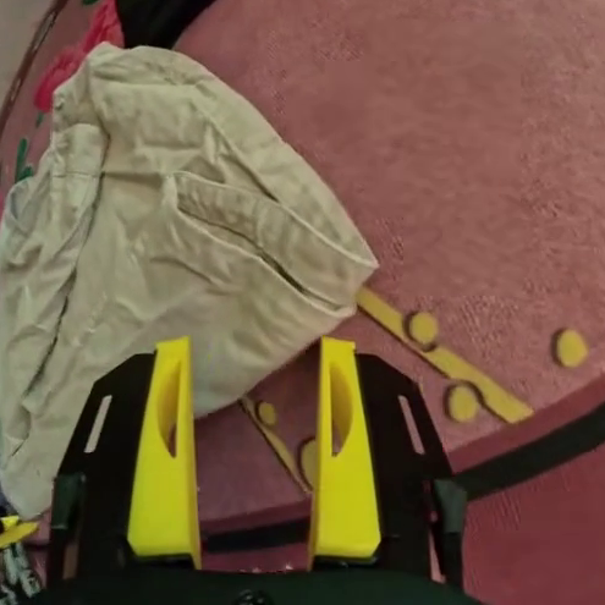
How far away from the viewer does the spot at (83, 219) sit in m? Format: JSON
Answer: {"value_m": 0.292}
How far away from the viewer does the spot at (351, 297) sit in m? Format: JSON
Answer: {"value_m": 0.156}
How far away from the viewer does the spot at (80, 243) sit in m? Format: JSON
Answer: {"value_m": 0.297}
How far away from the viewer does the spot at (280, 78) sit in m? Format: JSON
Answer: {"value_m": 0.195}
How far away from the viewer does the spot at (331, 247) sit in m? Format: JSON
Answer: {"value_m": 0.151}
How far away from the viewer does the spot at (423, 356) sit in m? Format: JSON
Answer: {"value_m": 0.143}
